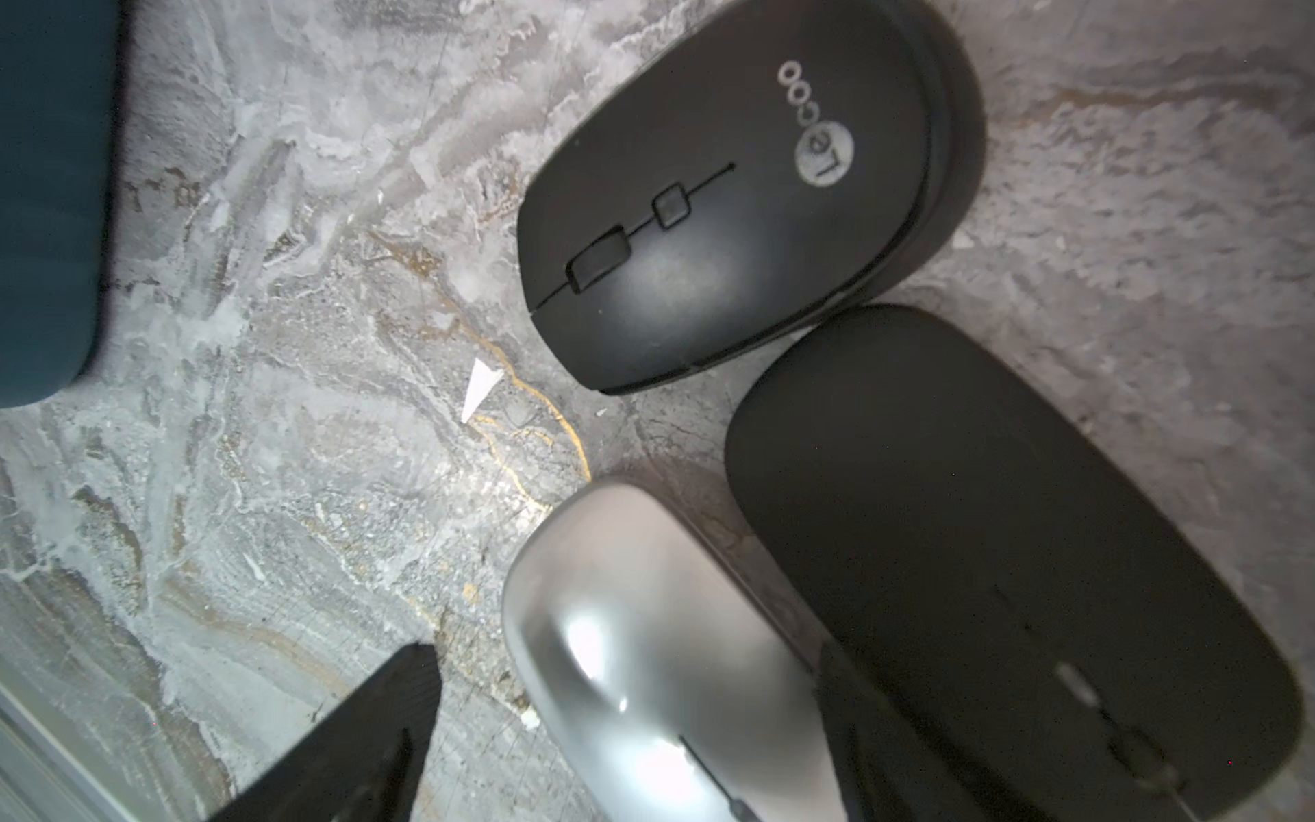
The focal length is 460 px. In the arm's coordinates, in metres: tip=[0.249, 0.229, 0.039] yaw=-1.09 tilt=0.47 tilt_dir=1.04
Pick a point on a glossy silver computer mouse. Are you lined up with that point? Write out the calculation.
Glossy silver computer mouse: at (640, 611)
Where the gripper would land: (645, 641)
Offset right in the image ≈ -0.003 m
Offset up in the image ≈ 0.006 m
Image right, in the arm's axes = (cos(yaw), sin(yaw)) = (cos(-1.09), sin(-1.09)) = (0.462, -0.887)
Image up, in the arm's axes = (-sin(yaw), cos(yaw)) = (0.887, 0.462)
Move = offset right * image right + offset up * image up = -0.003 * (0.462, -0.887) + 0.006 * (0.887, 0.462) = (0.004, 0.005) m
Target = tip + move = (0.249, 0.229) + (0.004, 0.005) = (0.253, 0.234) m
Distance to move = sqrt(0.004^2 + 0.005^2) = 0.006 m
Lined up (within 0.02 m)? 0.006 < 0.02, so yes
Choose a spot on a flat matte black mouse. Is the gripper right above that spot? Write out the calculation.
Flat matte black mouse: at (995, 533)
Where the gripper would land: (645, 641)
Offset right in the image ≈ 0.066 m
Offset up in the image ≈ 0.029 m
Image right, in the arm's axes = (cos(yaw), sin(yaw)) = (cos(-1.09), sin(-1.09)) = (0.462, -0.887)
Image up, in the arm's axes = (-sin(yaw), cos(yaw)) = (0.887, 0.462)
Move = offset right * image right + offset up * image up = 0.066 * (0.462, -0.887) + 0.029 * (0.887, 0.462) = (0.056, -0.045) m
Target = tip + move = (0.249, 0.229) + (0.056, -0.045) = (0.305, 0.184) m
Distance to move = sqrt(0.056^2 + (-0.045)^2) = 0.072 m
Lined up (within 0.02 m)? 0.072 >= 0.02, so no
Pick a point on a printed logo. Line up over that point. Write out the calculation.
Printed logo: at (825, 154)
Where the gripper would land: (645, 641)
Offset right in the image ≈ 0.033 m
Offset up in the image ≈ 0.091 m
Image right, in the arm's axes = (cos(yaw), sin(yaw)) = (cos(-1.09), sin(-1.09)) = (0.462, -0.887)
Image up, in the arm's axes = (-sin(yaw), cos(yaw)) = (0.887, 0.462)
Move = offset right * image right + offset up * image up = 0.033 * (0.462, -0.887) + 0.091 * (0.887, 0.462) = (0.096, 0.013) m
Target = tip + move = (0.249, 0.229) + (0.096, 0.013) = (0.345, 0.242) m
Distance to move = sqrt(0.096^2 + 0.013^2) = 0.097 m
Lined up already (within 0.02 m)? 0.097 >= 0.02, so no
